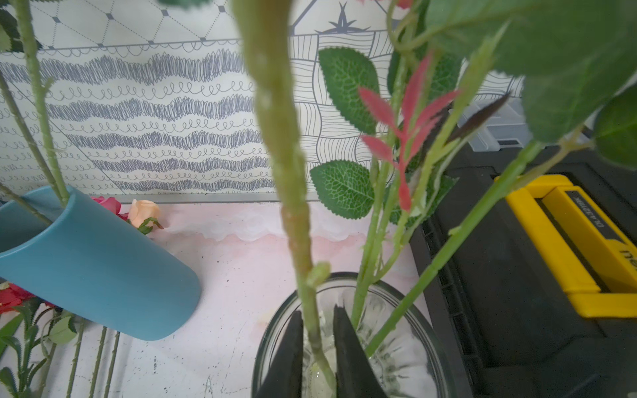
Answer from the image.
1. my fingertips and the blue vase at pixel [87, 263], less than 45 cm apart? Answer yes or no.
yes
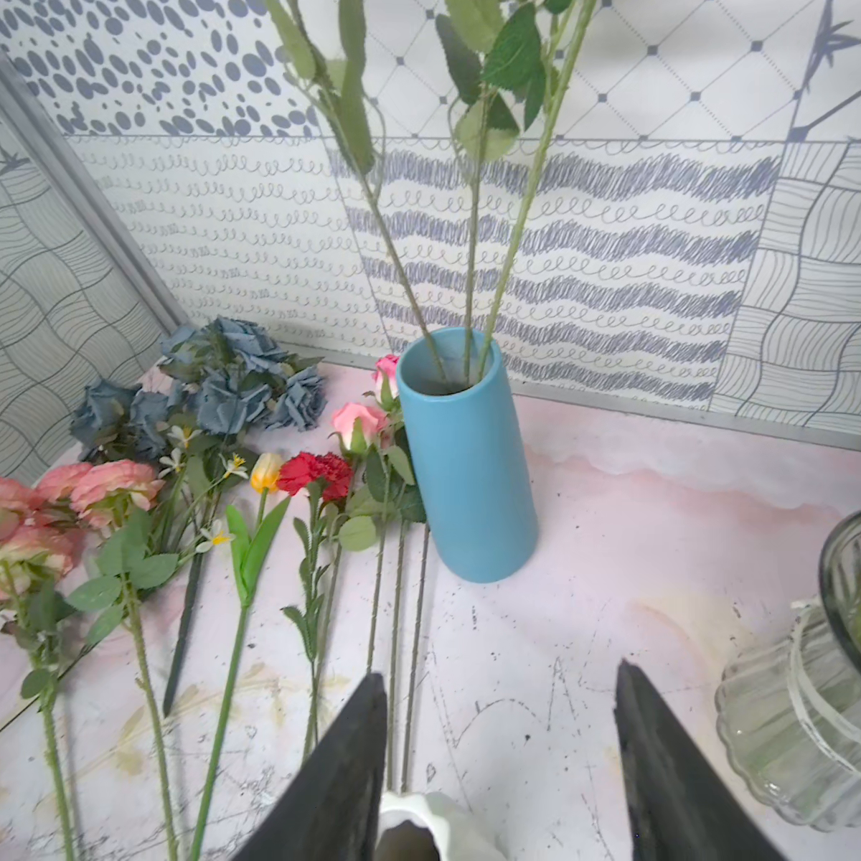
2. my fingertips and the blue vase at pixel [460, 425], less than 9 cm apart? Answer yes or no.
no
